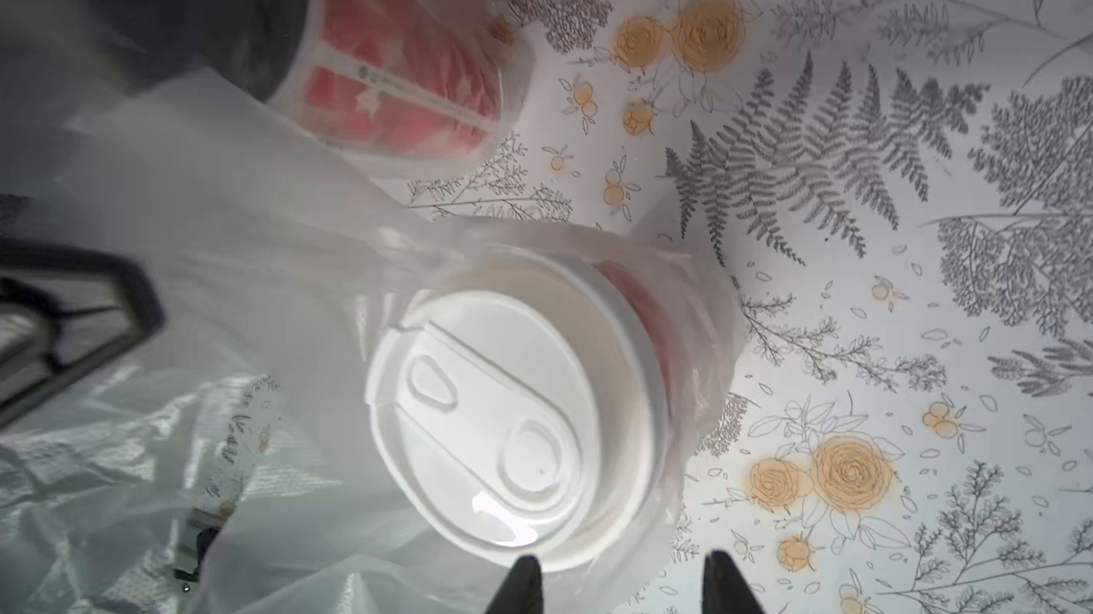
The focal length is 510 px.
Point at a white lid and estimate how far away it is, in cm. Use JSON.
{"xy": [480, 397], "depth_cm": 13.3}
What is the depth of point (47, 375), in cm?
9.4
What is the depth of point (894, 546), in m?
0.27
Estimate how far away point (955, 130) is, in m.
0.25
